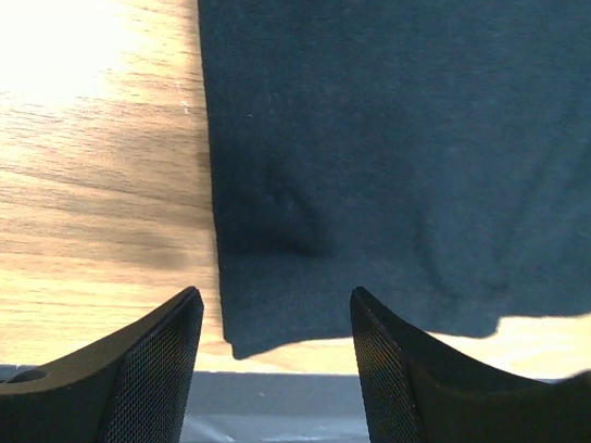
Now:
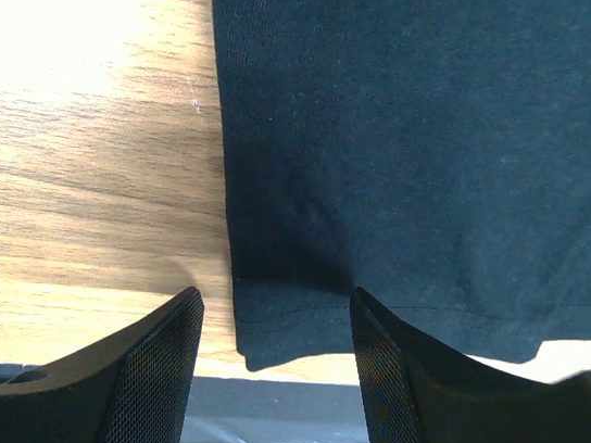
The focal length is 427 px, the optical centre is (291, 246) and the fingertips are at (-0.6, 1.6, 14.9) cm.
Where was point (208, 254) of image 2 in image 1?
[195, 245]
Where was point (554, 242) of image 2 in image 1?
[502, 223]
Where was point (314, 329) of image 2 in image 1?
[295, 315]
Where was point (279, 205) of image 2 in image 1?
[260, 196]
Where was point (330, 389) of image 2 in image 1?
[313, 379]
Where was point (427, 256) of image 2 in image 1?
[393, 240]
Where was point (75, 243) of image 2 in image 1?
[72, 238]
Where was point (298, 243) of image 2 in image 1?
[278, 232]
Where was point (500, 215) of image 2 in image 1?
[453, 199]
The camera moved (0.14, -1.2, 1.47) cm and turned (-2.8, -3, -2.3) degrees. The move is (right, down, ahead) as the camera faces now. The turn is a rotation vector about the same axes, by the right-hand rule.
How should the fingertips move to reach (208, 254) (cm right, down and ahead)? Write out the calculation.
Match in image 1: (195, 245)
Lens distortion: small
With the camera's turn undone = (195, 245) rotated by (2.8, 3, 2.3) degrees = (219, 221)
Shift in y = 221 - 254 = -33 px
Pixels from centre = 221 - 246 = -25 px
Depth = (focal length × move down - pixels from centre × move ahead) / shift = (427 × (-1.2) - (-25) × 1.47) / (-33) = (-512.4 - (-36.75)) / (-33) = -475.65 / (-33) = 14.4 cm
Right of the camera = (x - centre x) × depth / focal length = (208 - 291) × 14.4 / 427 = -2.8 cm
Down from the camera = (y - centre y) × depth / focal length = (254 - 246) × 14.4 / 427 = 0.3 cm
From the fingertips = (right, down, depth) - fingertips = (-2.8, 0.3, 14.4) - (-0.6, 1.6, 14.9) = (-2.2, -1.3, -0.5) cm
Is that point where the fingertips would close? maybe
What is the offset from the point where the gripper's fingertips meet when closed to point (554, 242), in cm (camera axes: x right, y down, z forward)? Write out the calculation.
Match in image 1: (502, 223)
Lens distortion: small
With the camera's turn undone = (502, 223) rotated by (2.8, 3, 2.3) degrees = (533, 210)
Shift in y = 210 - 242 = -32 px
Pixels from centre = 210 - 246 = -36 px
Depth = (focal length × move down - pixels from centre × move ahead) / shift = (427 × (-1.2) - (-36) × 1.47) / (-32) = (-512.4 - (-52.92)) / (-32) = -459.48 / (-32) = 14.4 cm
Right of the camera = (x - centre x) × depth / focal length = (554 - 291) × 14.4 / 427 = 8.9 cm
Down from the camera = (y - centre y) × depth / focal length = (242 - 246) × 14.4 / 427 = -0.1 cm
From the fingertips = (right, down, depth) - fingertips = (8.9, -0.1, 14.4) - (-0.6, 1.6, 14.9) = (9.5, -1.7, -0.5) cm
Is that point where the fingertips would close? no
